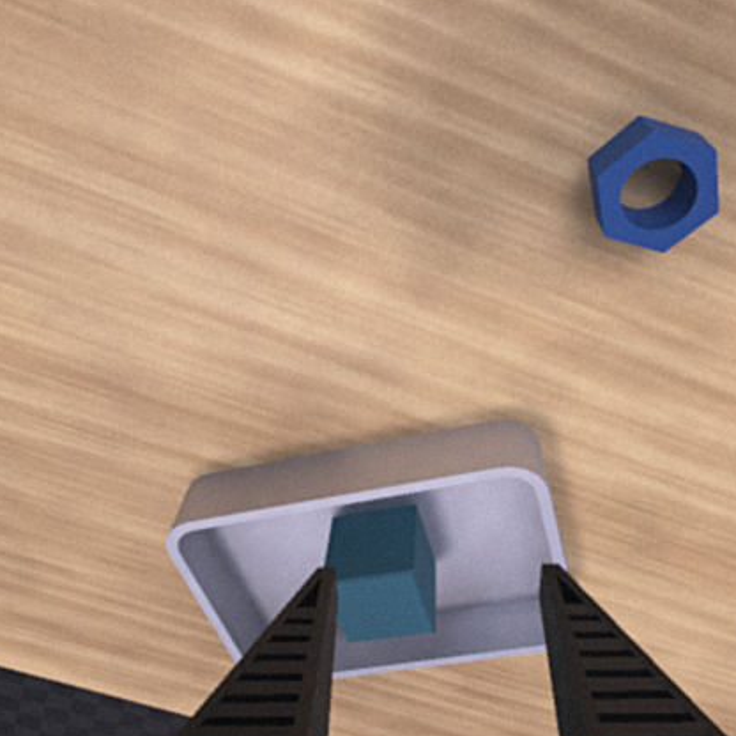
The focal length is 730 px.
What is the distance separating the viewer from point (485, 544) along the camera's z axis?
0.24m

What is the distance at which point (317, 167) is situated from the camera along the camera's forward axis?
0.18 metres

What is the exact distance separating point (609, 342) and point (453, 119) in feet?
0.25

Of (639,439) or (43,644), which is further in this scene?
(43,644)

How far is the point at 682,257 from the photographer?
18.3 cm

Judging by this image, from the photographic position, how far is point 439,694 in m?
0.29

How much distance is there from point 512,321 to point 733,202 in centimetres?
6.2

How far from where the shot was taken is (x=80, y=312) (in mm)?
208

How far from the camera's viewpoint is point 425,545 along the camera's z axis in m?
0.23

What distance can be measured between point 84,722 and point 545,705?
1622mm

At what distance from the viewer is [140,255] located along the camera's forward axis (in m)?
0.20

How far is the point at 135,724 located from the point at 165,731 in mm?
65

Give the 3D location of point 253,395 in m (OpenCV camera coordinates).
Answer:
(-0.033, 0.008, 0.219)

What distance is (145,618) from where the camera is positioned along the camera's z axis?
0.28 metres

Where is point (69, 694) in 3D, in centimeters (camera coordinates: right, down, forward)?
(-61.5, 67.4, 157.1)
